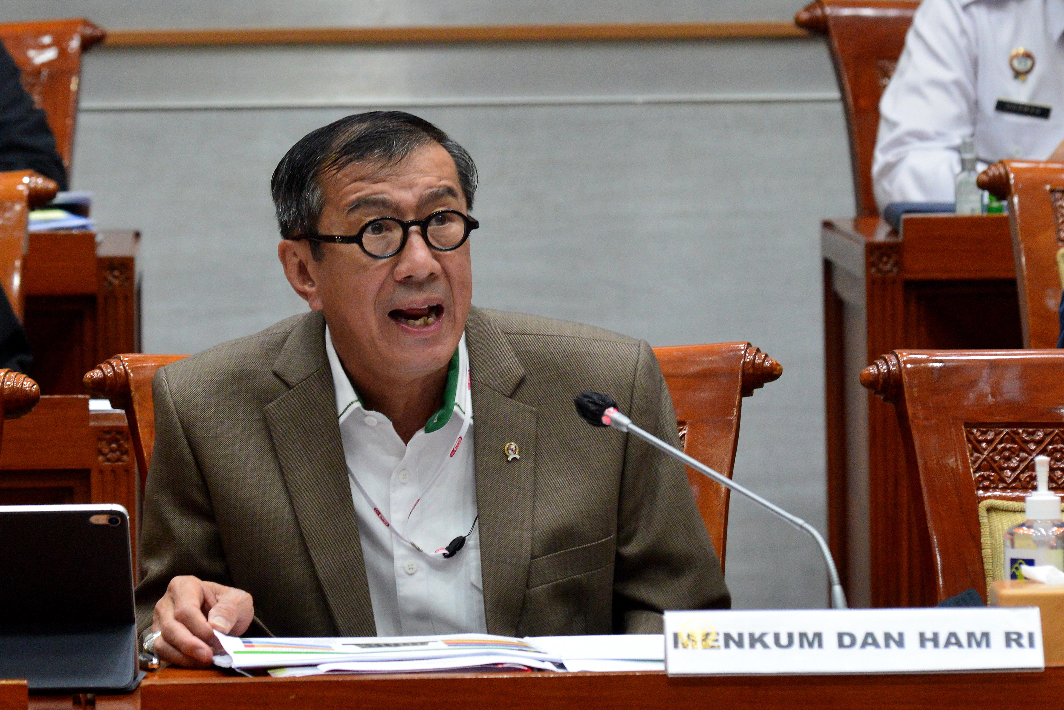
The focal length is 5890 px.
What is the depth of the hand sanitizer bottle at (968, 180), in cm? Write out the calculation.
Endpoints: (967, 137), (969, 214)
Real size ≈ 10.6 cm
Size in pixels = √((969 − 967)² + (214 − 137)²) = 77 px
Distance from the camera = focal length × real size / size in pixels = 5890 × 10.6 / 77 = 810.8 cm
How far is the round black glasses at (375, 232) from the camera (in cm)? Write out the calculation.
Endpoints: (296, 239), (471, 218)
Real size ≈ 16.4 cm
Size in pixels = √((471 − 296)² + (239 − 218)²) = 176 px
Distance from the camera = focal length × real size / size in pixels = 5890 × 16.4 / 176 = 548.8 cm
